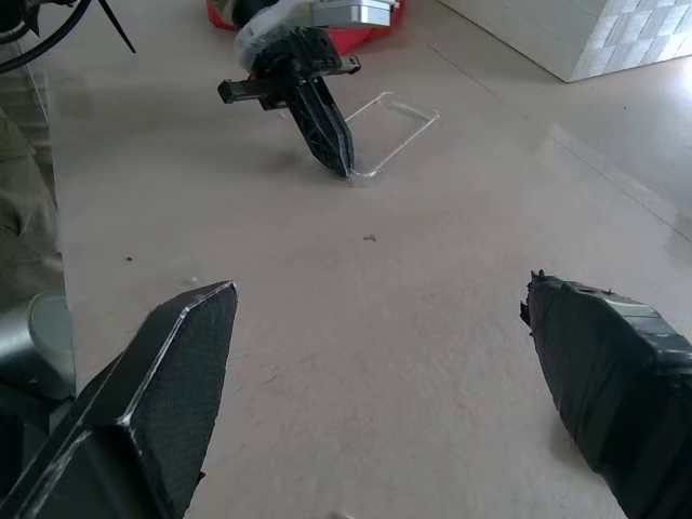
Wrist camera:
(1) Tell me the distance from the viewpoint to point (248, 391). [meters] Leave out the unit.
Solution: 0.208
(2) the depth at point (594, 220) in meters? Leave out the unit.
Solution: 0.308
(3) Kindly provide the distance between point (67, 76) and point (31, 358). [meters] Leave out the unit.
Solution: 0.262
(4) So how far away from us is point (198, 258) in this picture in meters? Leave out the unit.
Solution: 0.263
